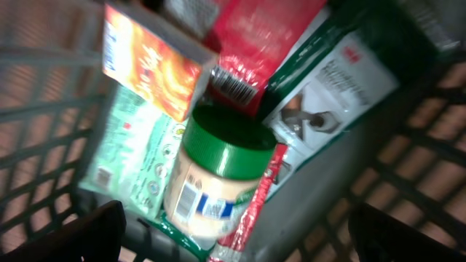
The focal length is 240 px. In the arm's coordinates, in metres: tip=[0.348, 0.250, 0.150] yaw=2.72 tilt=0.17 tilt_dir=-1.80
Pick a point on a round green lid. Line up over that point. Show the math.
Round green lid: at (228, 142)
Spot straight below the gripper: (236, 162)
Offset right in the image ≈ -0.004 m
Offset up in the image ≈ 0.012 m
Image right, in the arm's axes = (cos(yaw), sin(yaw)) = (cos(2.72), sin(2.72)) = (-0.912, 0.409)
Image up, in the arm's axes = (-sin(yaw), cos(yaw)) = (-0.409, -0.912)
Move = offset right · image right + offset up · image up = -0.004 · (-0.912, 0.409) + 0.012 · (-0.409, -0.912) = (-0.001, -0.013) m
New position = tip + move = (0.348, 0.250) + (-0.001, -0.013) = (0.347, 0.237) m
Length of the move = √((-0.001)² + (-0.013)²) = 0.013 m
Already lined up (within 0.02 m)? 0.013 < 0.02, so yes
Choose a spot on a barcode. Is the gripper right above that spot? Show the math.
Barcode: at (237, 90)
Spot straight below the gripper: (236, 162)
Offset right in the image ≈ -0.002 m
Offset up in the image ≈ 0.038 m
Image right, in the arm's axes = (cos(yaw), sin(yaw)) = (cos(2.72), sin(2.72)) = (-0.912, 0.409)
Image up, in the arm's axes = (-sin(yaw), cos(yaw)) = (-0.409, -0.912)
Move = offset right · image right + offset up · image up = -0.002 · (-0.912, 0.409) + 0.038 · (-0.409, -0.912) = (-0.014, -0.035) m
New position = tip + move = (0.348, 0.250) + (-0.014, -0.035) = (0.334, 0.215) m
Length of the move = √((-0.014)² + (-0.035)²) = 0.038 m
Lined up (within 0.02 m)? 0.038 ≥ 0.02, so no
